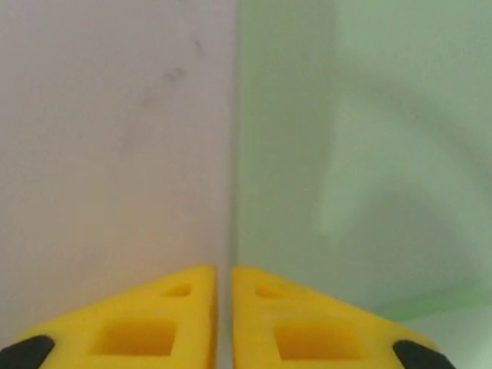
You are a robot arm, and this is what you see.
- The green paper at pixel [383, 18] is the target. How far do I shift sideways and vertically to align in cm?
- 3.7 cm right and 4.3 cm up, then it's aligned.
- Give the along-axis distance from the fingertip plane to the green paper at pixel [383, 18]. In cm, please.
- Looks like 4.4 cm.
